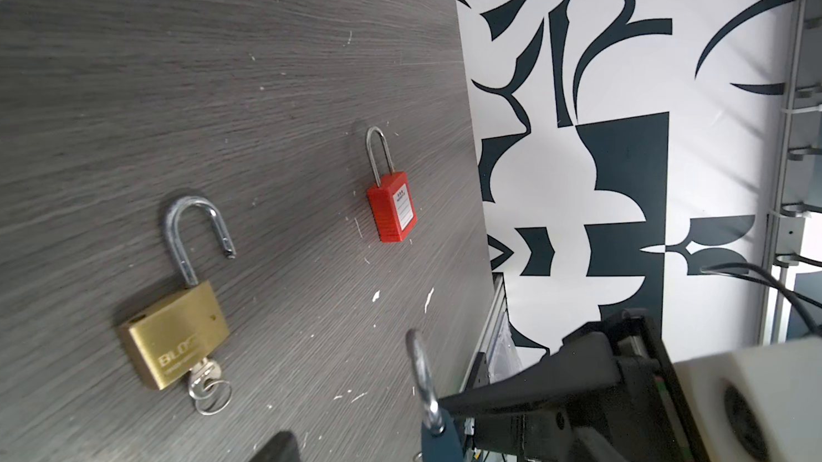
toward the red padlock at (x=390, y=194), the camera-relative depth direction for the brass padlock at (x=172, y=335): farther
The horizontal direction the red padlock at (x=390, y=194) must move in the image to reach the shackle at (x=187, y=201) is left.
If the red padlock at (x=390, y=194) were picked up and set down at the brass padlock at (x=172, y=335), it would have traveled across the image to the left.
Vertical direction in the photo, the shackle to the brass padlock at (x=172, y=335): down.
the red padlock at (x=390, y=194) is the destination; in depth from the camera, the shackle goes farther
